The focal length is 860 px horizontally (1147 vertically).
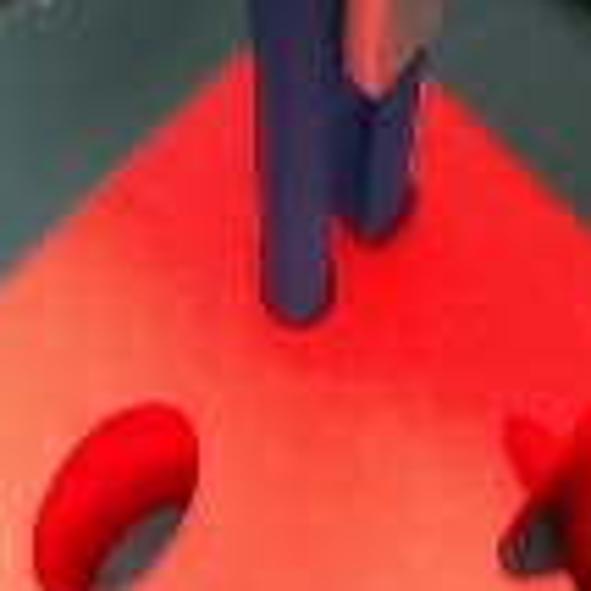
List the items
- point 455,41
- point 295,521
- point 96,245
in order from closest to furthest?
point 295,521
point 96,245
point 455,41

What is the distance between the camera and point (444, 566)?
17.4 cm

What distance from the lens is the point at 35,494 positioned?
179mm

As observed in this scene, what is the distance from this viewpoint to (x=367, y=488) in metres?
0.179

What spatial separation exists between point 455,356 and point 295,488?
41mm

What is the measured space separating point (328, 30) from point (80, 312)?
0.284 feet

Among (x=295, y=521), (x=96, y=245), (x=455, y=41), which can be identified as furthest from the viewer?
(x=455, y=41)

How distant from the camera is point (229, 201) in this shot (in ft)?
0.673

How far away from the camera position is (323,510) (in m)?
0.178

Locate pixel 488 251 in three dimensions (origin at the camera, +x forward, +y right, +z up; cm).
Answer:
(20.0, 4.5, 0.8)

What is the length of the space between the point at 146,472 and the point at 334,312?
0.053 meters

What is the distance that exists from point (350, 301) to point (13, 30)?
0.159 m

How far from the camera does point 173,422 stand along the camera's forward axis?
0.625 feet

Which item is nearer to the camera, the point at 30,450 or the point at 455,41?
the point at 30,450

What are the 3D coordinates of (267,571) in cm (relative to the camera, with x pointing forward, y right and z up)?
(17.3, -0.5, -4.0)

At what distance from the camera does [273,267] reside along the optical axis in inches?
7.08

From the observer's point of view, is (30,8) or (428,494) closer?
(428,494)

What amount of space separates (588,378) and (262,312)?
7.2 cm

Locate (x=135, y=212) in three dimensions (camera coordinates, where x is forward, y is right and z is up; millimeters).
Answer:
(203, -38, 15)

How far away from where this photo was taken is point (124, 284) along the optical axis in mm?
197

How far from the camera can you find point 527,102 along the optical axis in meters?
0.278

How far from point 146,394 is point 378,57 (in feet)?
0.269

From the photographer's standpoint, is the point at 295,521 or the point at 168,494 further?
the point at 168,494
